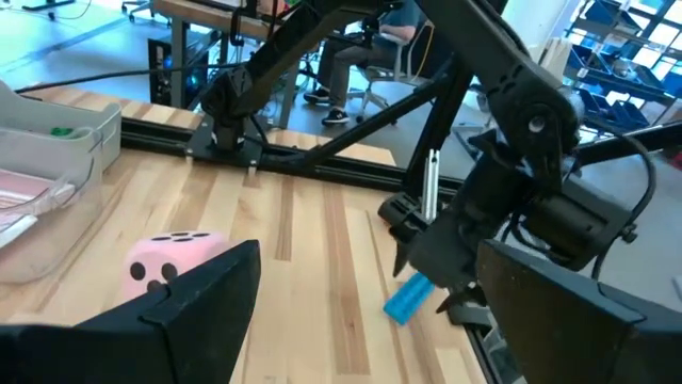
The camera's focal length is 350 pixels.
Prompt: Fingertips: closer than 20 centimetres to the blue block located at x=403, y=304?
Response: No.

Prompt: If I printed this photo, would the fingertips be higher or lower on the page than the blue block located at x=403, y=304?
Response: Higher.

